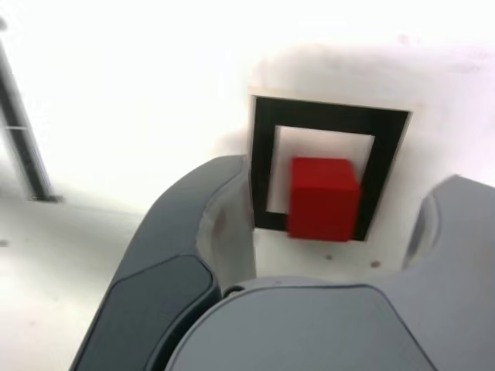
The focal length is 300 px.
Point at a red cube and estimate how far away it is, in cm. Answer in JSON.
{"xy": [326, 191], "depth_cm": 17.5}
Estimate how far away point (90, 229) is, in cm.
27.1
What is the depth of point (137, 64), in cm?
18.9
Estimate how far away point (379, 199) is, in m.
0.215
